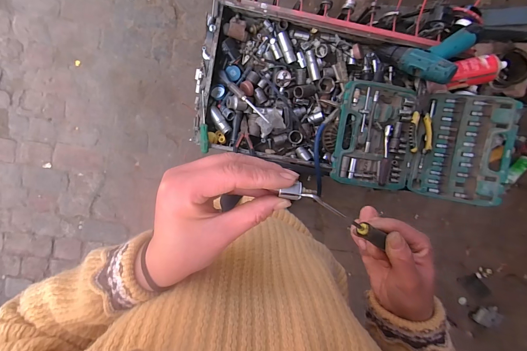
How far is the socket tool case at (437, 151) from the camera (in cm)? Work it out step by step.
Edge pixels: (332, 129), (511, 158)
Physical size ≈ 42.5 cm
Size in the image = √((511 − 332)² + (158 − 129)²) = 181 px
Focal length ≈ 280 px
Depth = focal length × physical size ÷ size in the image = 280 × 42.5 ÷ 181 = 65.7 cm
